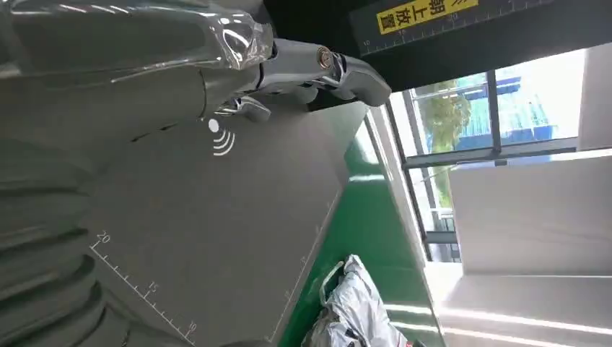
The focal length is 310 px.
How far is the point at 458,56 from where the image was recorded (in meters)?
0.31

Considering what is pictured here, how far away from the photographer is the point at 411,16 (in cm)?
30.6

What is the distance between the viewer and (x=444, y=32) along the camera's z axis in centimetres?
30.2

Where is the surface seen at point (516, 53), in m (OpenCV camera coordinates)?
(0.193, -0.115, 0.287)

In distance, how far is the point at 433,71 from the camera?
32.8cm

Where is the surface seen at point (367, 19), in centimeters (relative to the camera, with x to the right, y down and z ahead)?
(6.0, -16.5, 32.4)

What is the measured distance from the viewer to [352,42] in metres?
0.34

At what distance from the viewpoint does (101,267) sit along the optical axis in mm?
180

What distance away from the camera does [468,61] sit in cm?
30.8

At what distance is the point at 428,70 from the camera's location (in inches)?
12.97

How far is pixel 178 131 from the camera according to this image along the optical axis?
0.24 m

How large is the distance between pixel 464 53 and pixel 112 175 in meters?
0.32

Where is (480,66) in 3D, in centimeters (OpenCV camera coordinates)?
(16.9, -10.8, 30.7)

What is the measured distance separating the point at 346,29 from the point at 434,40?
0.10 meters
